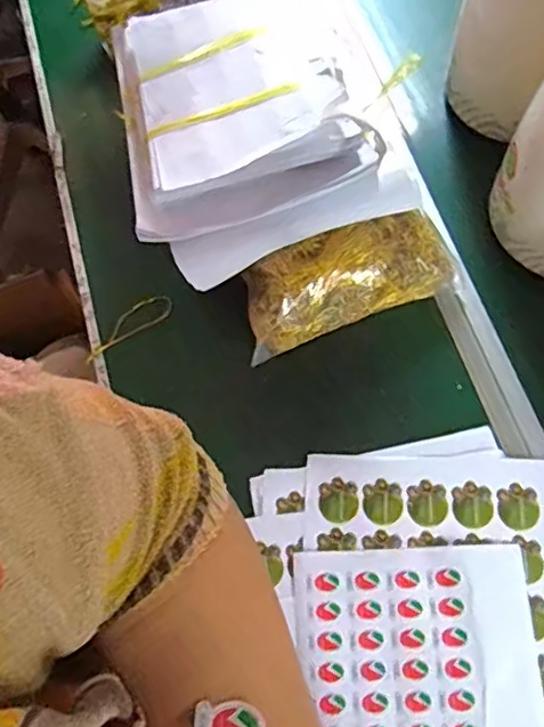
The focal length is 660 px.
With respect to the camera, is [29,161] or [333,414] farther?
[29,161]

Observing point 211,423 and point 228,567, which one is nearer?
point 228,567

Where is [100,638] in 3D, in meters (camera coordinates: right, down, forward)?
(-0.076, 0.122, 0.305)

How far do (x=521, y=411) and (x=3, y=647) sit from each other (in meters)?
0.50

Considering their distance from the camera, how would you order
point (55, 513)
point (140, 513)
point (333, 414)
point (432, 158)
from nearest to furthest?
point (55, 513) < point (140, 513) < point (333, 414) < point (432, 158)

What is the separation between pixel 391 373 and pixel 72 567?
42.2cm

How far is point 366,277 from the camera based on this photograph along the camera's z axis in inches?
23.28

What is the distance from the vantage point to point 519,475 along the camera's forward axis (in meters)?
0.57

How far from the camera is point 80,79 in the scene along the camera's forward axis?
0.79 metres

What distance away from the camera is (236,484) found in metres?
0.60

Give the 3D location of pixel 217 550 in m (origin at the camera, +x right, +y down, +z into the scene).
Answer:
(-0.025, 0.087, 0.316)

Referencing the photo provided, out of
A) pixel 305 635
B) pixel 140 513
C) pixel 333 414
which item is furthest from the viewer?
pixel 333 414

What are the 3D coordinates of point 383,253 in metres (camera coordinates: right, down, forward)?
(0.100, -0.098, 0.587)

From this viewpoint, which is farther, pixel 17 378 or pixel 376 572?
pixel 376 572

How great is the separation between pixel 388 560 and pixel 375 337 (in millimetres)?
202

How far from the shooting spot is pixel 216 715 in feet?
0.95

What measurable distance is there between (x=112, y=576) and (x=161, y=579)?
0.03 m

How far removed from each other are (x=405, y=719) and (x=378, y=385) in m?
0.27

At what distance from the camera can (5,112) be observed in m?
1.54

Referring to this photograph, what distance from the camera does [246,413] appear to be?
62.3 centimetres

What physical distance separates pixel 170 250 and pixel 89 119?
0.28 m

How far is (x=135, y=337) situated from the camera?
0.67m

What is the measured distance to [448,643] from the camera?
528 mm
